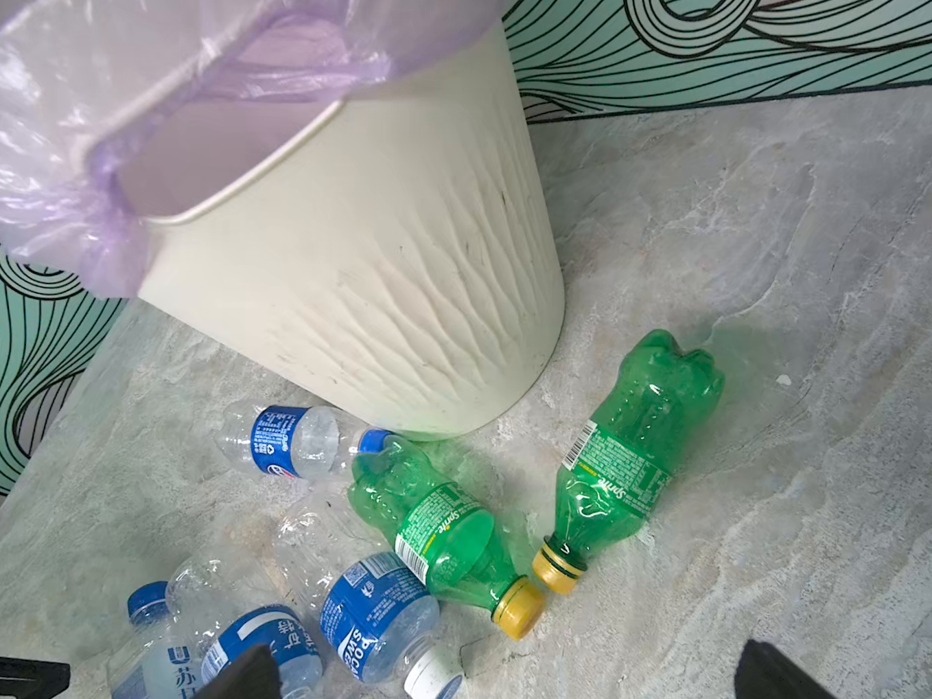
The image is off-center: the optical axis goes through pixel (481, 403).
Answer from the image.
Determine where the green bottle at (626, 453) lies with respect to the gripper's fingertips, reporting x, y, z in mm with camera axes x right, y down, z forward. (70, -25, 170)
